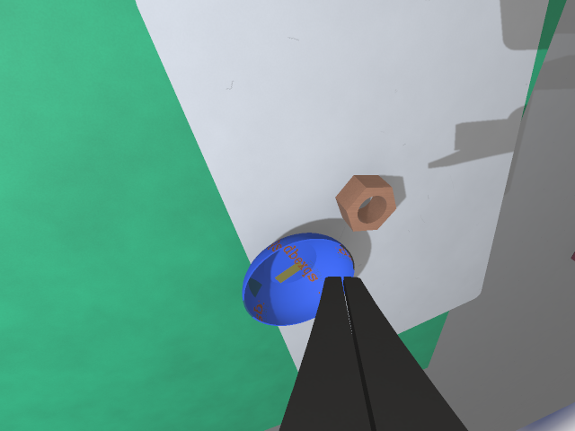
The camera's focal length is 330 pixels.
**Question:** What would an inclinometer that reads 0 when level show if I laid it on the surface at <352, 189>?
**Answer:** 90 deg

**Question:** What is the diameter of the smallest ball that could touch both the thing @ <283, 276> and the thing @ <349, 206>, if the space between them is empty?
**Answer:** 1.3 cm

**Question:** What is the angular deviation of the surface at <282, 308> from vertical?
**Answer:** 37 deg

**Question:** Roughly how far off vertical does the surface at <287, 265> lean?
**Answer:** 90 deg

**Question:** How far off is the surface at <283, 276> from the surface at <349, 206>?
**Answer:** 8.8 cm

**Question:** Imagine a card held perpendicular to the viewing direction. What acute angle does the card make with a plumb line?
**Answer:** 52 deg

